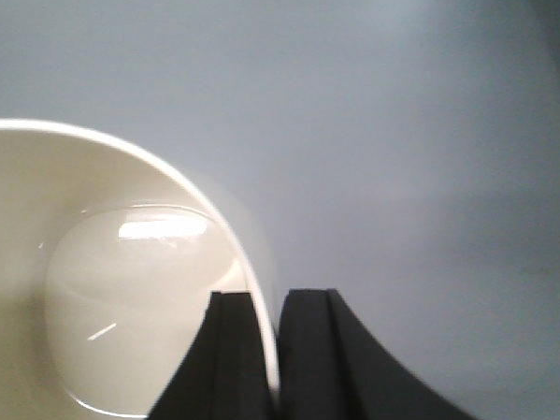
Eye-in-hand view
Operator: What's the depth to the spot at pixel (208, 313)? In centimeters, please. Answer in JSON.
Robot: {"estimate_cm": 10.4}
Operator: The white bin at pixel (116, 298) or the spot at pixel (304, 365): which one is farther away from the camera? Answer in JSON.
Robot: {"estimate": "white bin at pixel (116, 298)"}
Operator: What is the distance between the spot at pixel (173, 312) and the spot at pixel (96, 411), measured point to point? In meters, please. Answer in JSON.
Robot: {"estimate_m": 0.042}
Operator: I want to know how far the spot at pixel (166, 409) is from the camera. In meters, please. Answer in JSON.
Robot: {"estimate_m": 0.075}
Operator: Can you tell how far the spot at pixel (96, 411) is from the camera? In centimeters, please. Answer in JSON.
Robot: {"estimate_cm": 16.4}
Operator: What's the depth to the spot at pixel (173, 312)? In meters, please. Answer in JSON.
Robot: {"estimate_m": 0.169}
